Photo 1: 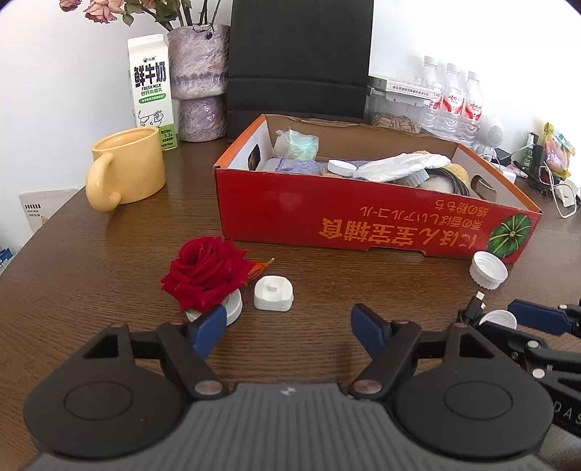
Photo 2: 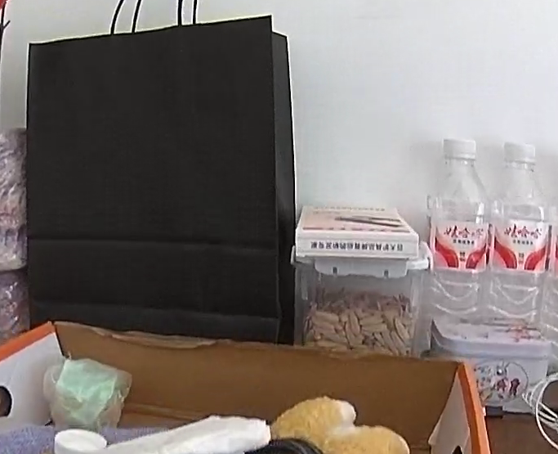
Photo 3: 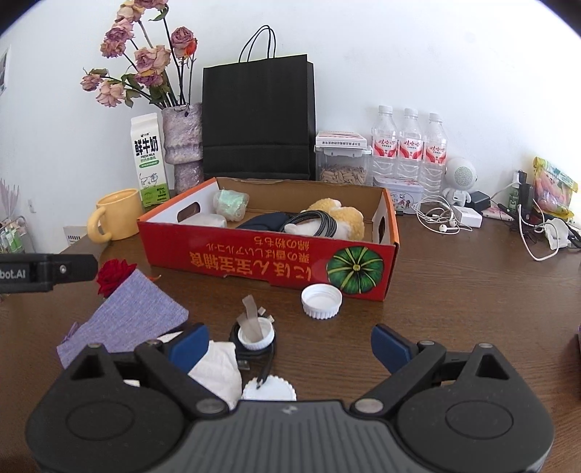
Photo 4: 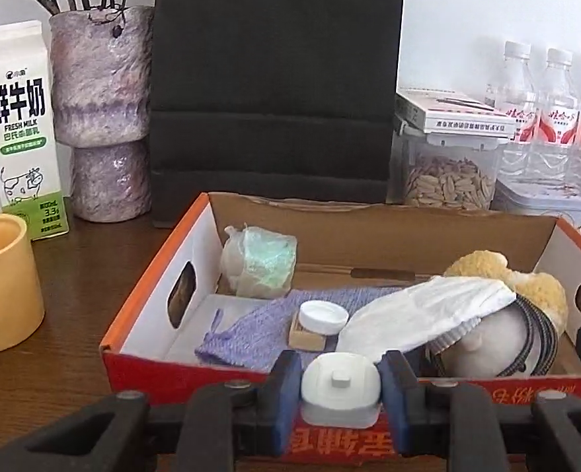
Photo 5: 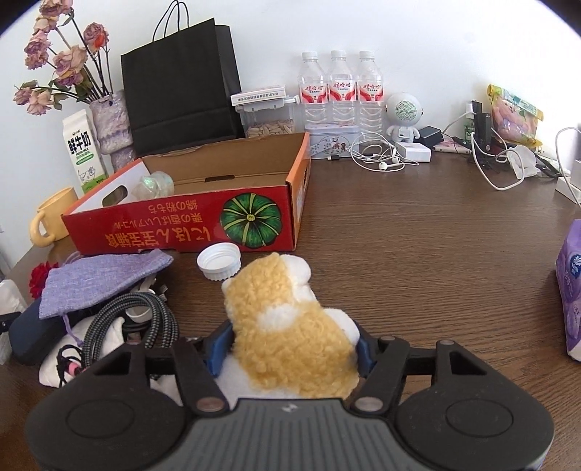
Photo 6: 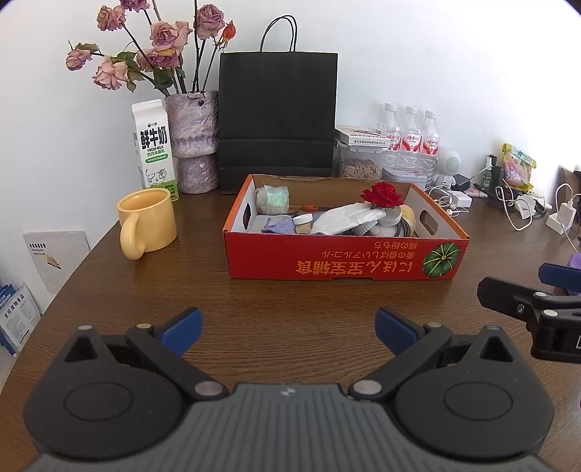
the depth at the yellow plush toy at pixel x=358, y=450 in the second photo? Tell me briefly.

Roughly 30.7 cm.

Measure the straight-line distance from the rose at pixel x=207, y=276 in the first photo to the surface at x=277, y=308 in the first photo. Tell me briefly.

About 5.4 cm, straight-line.

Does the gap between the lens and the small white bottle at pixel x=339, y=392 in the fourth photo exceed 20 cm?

No.

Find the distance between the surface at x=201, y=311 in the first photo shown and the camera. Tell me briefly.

It's roughly 15.7 cm from the lens.

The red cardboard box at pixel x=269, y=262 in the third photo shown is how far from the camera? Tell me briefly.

It's 29.7 cm away.

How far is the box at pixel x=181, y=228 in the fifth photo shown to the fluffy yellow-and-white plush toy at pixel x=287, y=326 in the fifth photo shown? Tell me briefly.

They're about 19.5 cm apart.

